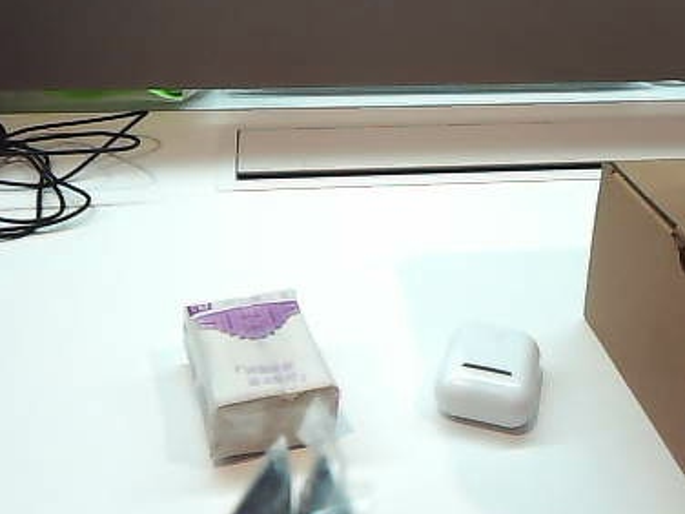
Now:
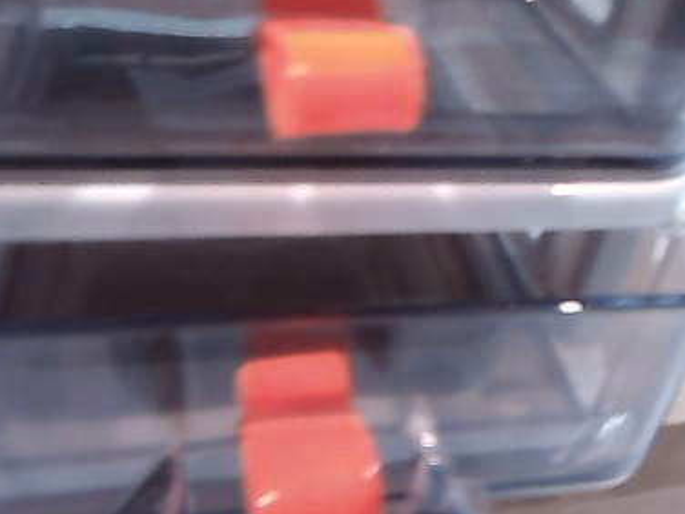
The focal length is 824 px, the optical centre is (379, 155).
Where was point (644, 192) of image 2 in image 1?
out of view
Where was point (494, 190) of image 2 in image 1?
out of view
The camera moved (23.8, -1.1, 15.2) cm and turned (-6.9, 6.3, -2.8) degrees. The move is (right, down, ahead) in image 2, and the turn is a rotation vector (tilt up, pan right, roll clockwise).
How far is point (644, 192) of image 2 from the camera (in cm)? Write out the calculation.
In image 1: out of view, so can't triangulate
Estimated depth ≈ 13.0 cm
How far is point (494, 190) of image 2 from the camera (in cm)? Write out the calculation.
In image 1: out of view, so can't triangulate
Estimated depth ≈ 12.6 cm
